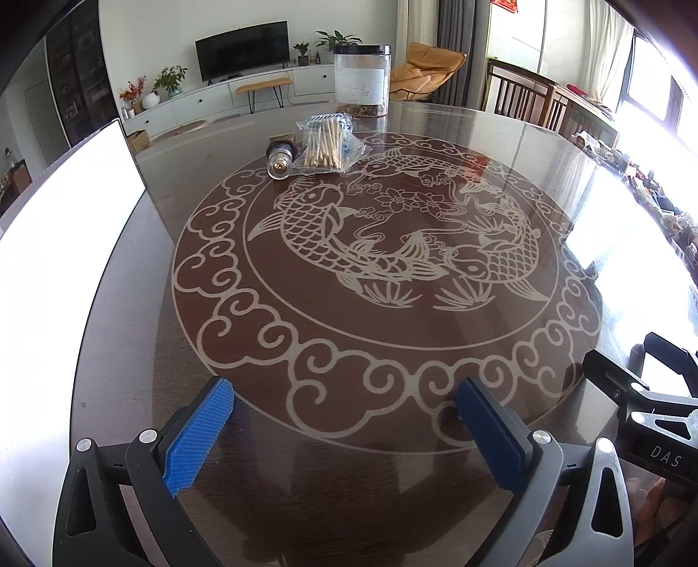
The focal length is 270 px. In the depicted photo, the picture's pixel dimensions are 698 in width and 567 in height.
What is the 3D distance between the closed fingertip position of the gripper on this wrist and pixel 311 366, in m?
0.017

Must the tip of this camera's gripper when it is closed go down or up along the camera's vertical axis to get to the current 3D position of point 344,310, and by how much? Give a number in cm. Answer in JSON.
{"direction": "up", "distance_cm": 3.1}

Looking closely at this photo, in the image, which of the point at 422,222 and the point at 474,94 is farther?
the point at 474,94

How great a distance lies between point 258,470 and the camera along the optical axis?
0.094 metres

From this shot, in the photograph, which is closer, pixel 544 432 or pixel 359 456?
pixel 544 432

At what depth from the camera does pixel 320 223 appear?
0.180 meters

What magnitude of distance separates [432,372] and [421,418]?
0.023 m

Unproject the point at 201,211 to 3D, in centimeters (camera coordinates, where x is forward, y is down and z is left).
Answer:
(19.8, -7.7, 11.9)

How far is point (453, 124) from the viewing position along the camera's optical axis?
0.333 metres

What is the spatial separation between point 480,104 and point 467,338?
2.655 meters

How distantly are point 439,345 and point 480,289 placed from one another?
0.161 feet

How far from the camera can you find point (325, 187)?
20.8 centimetres

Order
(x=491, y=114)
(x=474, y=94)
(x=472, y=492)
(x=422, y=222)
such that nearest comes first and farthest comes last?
1. (x=472, y=492)
2. (x=422, y=222)
3. (x=491, y=114)
4. (x=474, y=94)

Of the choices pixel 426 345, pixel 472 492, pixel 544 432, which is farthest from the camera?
pixel 426 345

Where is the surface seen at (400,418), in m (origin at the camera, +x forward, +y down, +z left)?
(0.108, 0.050, -0.025)

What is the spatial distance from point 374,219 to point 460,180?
0.374ft

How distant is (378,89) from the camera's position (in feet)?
0.963

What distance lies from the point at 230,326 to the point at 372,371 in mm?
77

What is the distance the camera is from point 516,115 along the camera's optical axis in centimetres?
139.9

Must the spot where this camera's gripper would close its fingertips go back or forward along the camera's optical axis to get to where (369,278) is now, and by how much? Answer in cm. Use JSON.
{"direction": "forward", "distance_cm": 2.1}

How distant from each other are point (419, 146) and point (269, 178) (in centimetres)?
17.6

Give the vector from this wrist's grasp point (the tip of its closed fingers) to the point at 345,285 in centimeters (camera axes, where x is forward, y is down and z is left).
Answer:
(1.9, -4.5, -0.2)

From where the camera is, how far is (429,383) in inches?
4.58

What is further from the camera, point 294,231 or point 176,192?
point 176,192

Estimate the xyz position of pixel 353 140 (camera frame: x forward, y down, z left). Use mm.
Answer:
(245, -170, -12)

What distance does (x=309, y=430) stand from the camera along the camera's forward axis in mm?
105

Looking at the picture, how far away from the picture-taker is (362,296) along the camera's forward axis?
0.145m
